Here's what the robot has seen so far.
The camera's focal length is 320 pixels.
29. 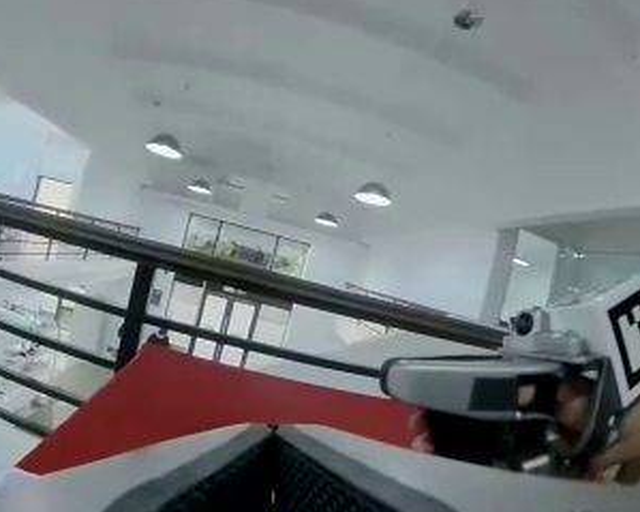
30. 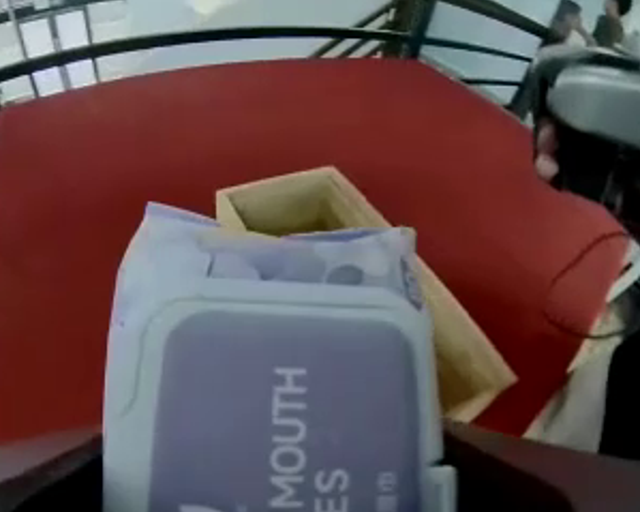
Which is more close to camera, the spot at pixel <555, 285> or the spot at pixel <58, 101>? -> spot at pixel <555, 285>
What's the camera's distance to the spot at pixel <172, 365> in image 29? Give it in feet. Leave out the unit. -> 2.5
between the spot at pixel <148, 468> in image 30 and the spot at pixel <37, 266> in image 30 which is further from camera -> spot at pixel <37, 266> in image 30
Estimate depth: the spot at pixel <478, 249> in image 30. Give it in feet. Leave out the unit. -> 1.4
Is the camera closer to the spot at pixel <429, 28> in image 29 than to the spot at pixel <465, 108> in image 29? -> yes
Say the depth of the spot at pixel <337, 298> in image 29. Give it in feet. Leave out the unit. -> 3.3
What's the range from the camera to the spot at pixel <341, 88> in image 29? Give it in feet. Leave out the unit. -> 14.4
